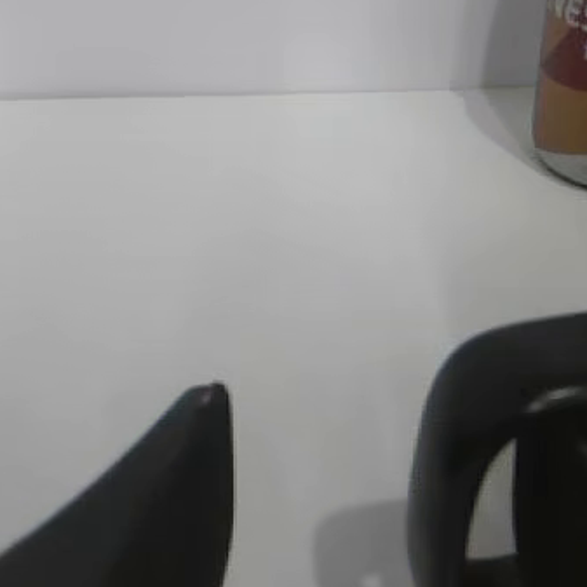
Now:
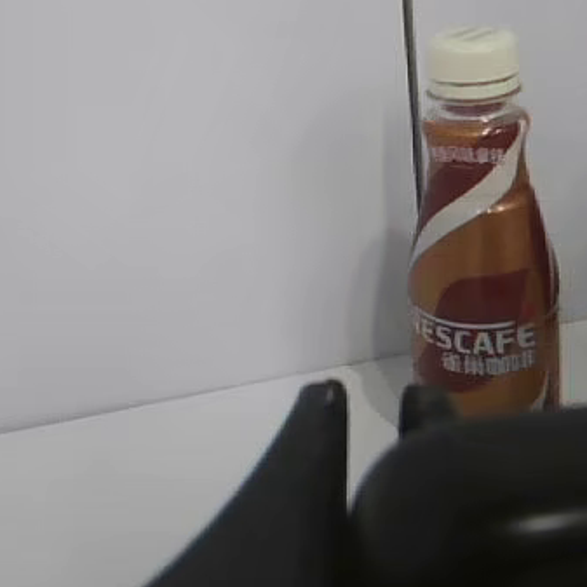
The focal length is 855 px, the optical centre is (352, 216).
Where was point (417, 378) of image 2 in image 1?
[541, 88]
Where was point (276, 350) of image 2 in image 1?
[373, 60]
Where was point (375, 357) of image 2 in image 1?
[482, 85]
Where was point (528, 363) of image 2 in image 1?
out of view
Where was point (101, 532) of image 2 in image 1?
[169, 196]
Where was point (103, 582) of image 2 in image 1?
[168, 237]
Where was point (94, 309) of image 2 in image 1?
out of view
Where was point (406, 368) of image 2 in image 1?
[518, 101]
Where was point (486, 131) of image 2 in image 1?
out of view
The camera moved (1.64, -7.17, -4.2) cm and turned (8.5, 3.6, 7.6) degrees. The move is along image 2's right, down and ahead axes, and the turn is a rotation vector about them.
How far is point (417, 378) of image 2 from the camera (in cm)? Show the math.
In image 1: (541, 88)
Lens distortion: small
Corrected for the turn = (541, 88) rotated by (-8.5, -3.6, -7.6) degrees = (474, 196)
Shift in y = 196 - 378 = -182 px
Pixels from centre = 196 - 216 = -20 px
Depth = (focal length * move down - pixels from centre * move ahead) / shift = (855 * (-7.17) - (-20) * (-4.2)) / (-182) = (-6130.35 - 84) / (-182) = -6214.35 / (-182) = 34.1 cm
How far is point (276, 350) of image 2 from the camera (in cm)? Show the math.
In image 1: (373, 60)
Lens distortion: small
Corrected for the turn = (373, 60) rotated by (-8.5, -3.6, -7.6) degrees = (307, 190)
Shift in y = 190 - 350 = -160 px
Pixels from centre = 190 - 216 = -26 px
Depth = (focal length * move down - pixels from centre * move ahead) / shift = (855 * (-7.17) - (-26) * (-4.2)) / (-160) = (-6130.35 - 109.2) / (-160) = -6239.55 / (-160) = 39.0 cm
